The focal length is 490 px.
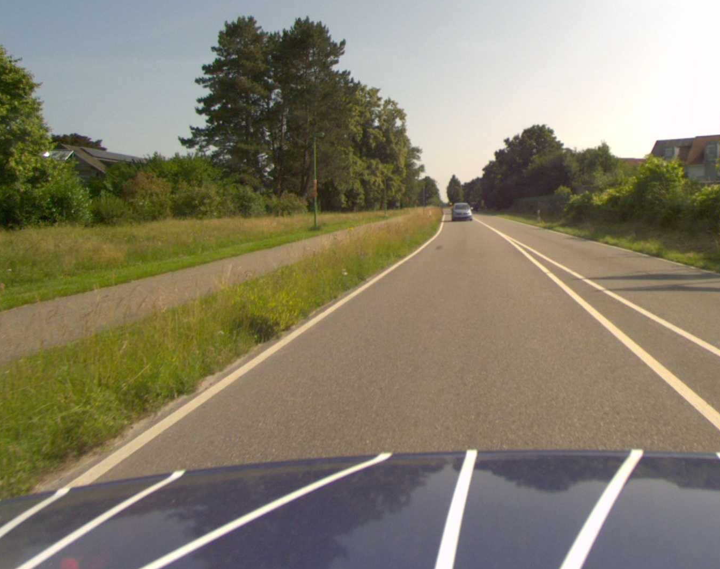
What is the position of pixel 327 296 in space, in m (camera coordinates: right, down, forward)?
(-0.46, 0.17, 8.65)

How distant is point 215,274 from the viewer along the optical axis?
12353mm

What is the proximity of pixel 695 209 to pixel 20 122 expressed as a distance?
917 inches

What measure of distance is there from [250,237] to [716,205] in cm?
1700

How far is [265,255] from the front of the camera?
644 inches

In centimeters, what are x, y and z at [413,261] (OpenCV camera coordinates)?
(161, -65, 1418)

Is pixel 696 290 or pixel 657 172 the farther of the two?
pixel 657 172

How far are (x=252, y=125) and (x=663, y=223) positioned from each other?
1553 inches

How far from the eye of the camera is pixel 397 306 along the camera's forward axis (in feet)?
27.1

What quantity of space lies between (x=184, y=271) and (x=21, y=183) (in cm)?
922

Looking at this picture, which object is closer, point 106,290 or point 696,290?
point 696,290

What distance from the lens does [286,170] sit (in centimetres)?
5769

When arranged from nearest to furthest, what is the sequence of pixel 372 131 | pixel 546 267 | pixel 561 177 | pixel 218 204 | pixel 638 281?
pixel 638 281
pixel 546 267
pixel 218 204
pixel 561 177
pixel 372 131

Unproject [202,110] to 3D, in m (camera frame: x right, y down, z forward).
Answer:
(-13.27, -15.32, 45.07)

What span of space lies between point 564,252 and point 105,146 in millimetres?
88277

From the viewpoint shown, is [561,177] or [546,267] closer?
[546,267]

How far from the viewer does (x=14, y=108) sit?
17.8 m

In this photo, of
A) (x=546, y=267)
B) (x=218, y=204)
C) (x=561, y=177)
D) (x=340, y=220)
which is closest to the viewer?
(x=546, y=267)

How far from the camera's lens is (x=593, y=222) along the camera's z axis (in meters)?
25.7

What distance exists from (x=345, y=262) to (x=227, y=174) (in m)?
37.0

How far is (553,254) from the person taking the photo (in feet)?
47.0

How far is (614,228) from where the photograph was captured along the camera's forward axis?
21375mm

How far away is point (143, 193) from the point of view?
34576mm
